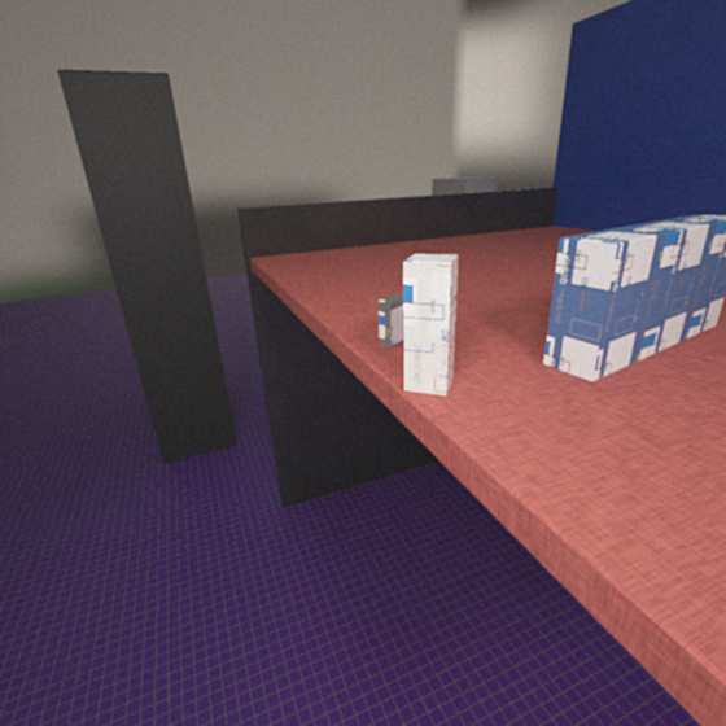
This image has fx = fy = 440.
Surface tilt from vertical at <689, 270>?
0°
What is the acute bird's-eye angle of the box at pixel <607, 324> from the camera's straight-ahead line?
58°
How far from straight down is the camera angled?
67°
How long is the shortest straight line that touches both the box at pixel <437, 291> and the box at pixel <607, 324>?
9.2 centimetres
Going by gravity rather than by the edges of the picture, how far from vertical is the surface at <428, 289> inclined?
0°
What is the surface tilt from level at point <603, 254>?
90°
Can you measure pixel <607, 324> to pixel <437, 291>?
14.4 centimetres
